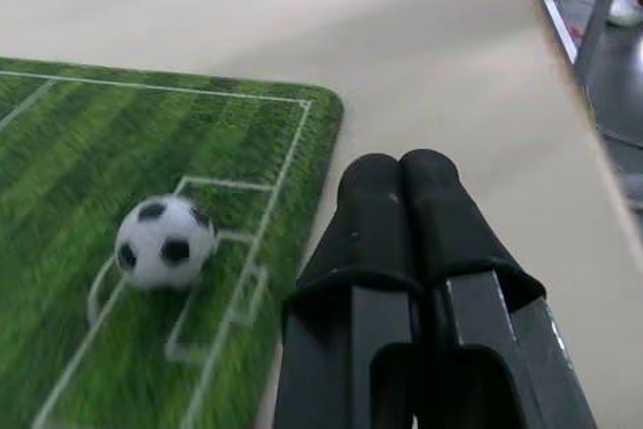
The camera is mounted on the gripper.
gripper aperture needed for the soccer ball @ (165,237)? 24 mm
